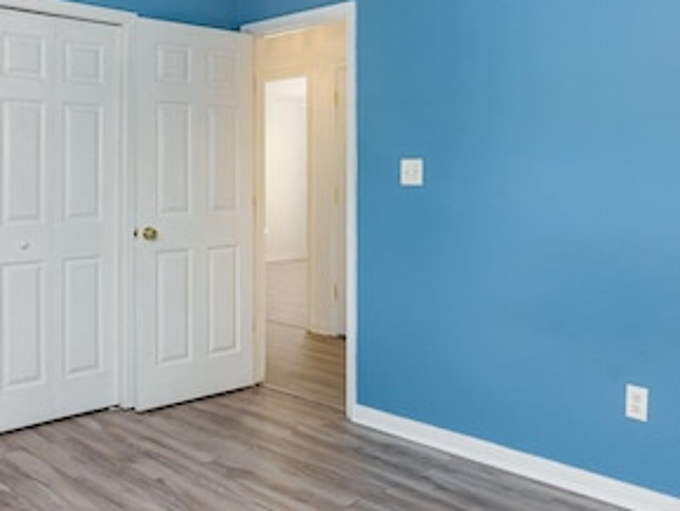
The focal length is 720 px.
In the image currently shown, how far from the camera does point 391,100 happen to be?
3.64 metres

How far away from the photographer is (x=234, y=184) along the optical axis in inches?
169

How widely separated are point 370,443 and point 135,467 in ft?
3.70

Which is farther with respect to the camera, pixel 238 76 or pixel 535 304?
pixel 238 76

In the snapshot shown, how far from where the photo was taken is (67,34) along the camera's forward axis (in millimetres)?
3557

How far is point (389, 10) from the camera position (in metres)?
3.59

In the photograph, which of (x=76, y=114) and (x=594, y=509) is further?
(x=76, y=114)

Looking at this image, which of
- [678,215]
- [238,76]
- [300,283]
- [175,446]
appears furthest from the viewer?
[300,283]

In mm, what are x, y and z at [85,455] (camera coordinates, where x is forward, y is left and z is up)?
(3349, 1181, -909)

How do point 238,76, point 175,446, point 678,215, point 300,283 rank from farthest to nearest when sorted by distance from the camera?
point 300,283 > point 238,76 > point 175,446 > point 678,215

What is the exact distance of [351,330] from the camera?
156 inches

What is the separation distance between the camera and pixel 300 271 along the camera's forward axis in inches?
363

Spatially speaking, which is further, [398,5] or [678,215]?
[398,5]

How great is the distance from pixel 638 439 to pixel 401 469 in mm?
984

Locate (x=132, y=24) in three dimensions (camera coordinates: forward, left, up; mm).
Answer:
(3754, 1147, 1274)

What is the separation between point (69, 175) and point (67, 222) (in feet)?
0.82

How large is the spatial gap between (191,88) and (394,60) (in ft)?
3.98

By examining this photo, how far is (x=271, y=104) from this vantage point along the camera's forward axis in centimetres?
964

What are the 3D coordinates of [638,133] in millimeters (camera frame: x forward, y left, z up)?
(2884, -1165, 493)

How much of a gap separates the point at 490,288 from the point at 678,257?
32.0 inches

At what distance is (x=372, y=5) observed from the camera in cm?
366

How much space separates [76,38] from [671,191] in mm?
2903

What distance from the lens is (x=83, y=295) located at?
12.5ft
